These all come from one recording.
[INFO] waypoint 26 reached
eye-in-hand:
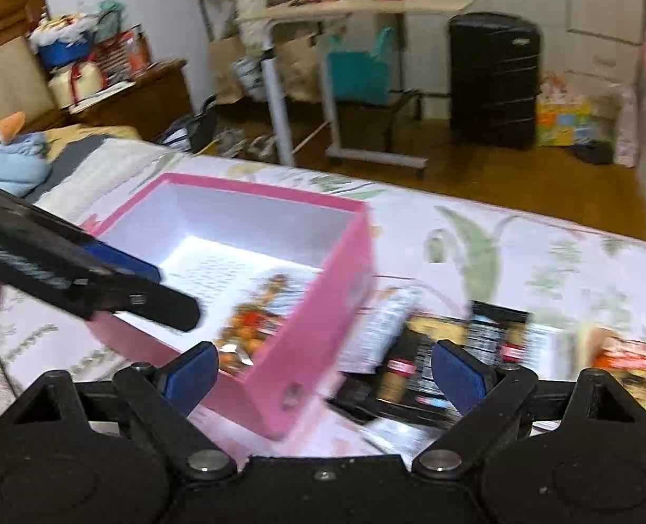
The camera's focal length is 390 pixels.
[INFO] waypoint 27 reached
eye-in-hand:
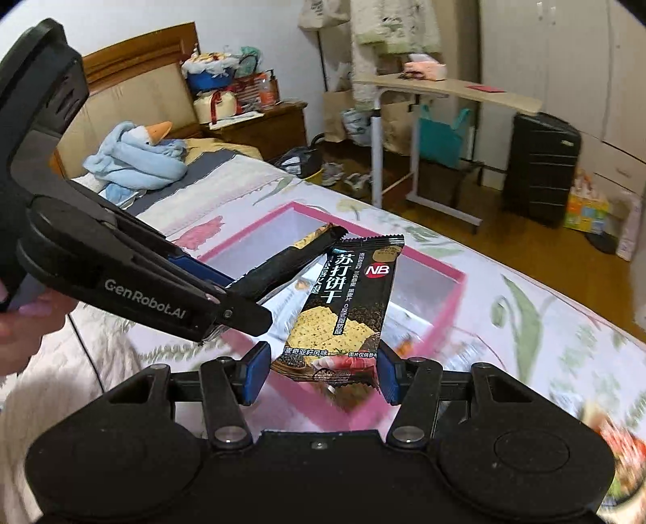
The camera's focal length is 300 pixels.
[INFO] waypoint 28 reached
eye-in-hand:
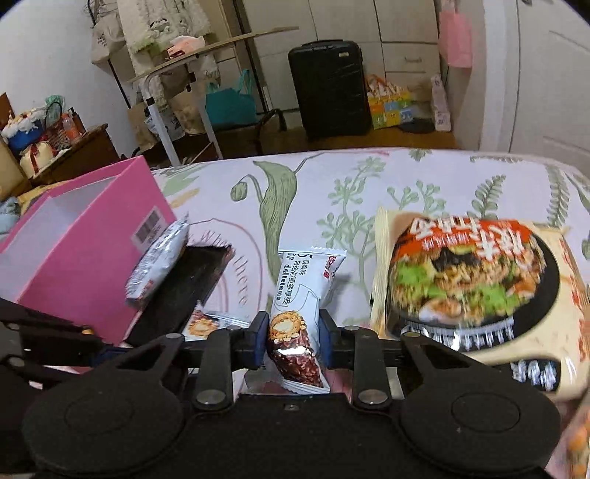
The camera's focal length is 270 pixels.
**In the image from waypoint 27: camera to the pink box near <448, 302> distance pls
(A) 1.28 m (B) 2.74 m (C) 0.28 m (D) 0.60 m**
(C) 0.28 m

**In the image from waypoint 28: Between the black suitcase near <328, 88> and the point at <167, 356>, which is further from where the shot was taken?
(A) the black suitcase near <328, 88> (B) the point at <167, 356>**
(A) the black suitcase near <328, 88>

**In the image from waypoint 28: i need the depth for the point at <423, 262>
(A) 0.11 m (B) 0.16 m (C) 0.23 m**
(B) 0.16 m

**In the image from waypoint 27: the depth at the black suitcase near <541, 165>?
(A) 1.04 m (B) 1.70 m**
(A) 1.04 m

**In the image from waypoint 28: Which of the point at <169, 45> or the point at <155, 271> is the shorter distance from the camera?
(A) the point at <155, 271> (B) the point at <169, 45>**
(A) the point at <155, 271>

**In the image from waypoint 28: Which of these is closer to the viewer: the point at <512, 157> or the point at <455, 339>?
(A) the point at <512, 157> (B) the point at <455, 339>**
(B) the point at <455, 339>

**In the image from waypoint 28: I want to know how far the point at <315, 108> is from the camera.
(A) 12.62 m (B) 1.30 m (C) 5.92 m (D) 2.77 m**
(B) 1.30 m

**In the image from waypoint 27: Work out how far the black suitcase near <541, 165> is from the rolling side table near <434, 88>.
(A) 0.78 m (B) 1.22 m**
(A) 0.78 m

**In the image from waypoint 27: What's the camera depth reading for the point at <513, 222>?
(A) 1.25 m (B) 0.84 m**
(A) 1.25 m

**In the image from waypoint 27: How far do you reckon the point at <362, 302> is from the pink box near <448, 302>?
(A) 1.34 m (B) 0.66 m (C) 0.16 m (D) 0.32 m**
(C) 0.16 m

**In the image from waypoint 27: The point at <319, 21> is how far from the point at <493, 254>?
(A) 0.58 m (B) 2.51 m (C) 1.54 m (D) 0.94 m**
(C) 1.54 m

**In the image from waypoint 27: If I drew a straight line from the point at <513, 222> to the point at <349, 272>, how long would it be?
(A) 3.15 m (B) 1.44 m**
(B) 1.44 m

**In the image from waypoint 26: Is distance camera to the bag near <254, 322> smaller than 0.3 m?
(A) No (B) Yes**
(A) No

